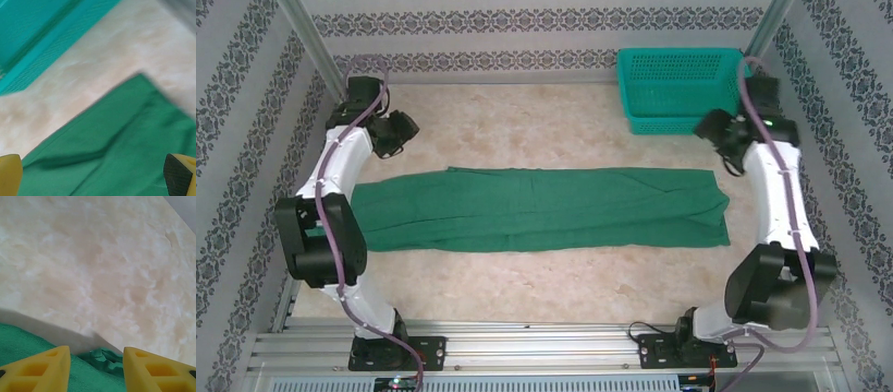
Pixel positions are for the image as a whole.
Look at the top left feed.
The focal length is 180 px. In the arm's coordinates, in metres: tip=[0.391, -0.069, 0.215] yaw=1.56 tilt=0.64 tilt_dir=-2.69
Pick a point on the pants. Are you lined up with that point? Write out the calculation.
Pants: at (130, 143)
Where the gripper would land if lowered straight down: (134, 130)
Error right in the image ≈ -0.008 m
Error up in the image ≈ -0.020 m
Image right, in the arm's axes = (cos(yaw), sin(yaw)) = (cos(1.56), sin(1.56)) = (0.011, 1.000)
Image up, in the arm's axes = (-sin(yaw), cos(yaw)) = (-1.000, 0.011)
Move = error right × image right + error up × image up = -0.008 × (0.011, 1.000) + (-0.020) × (-1.000, 0.011) = (0.020, -0.008) m
New position = tip + move = (0.391, -0.069) + (0.020, -0.008) = (0.411, -0.077) m
Length of the move = √(0.020² + (-0.008)²) = 0.022 m
Lined up (within 0.02 m)? 0.022 ≥ 0.02, so no
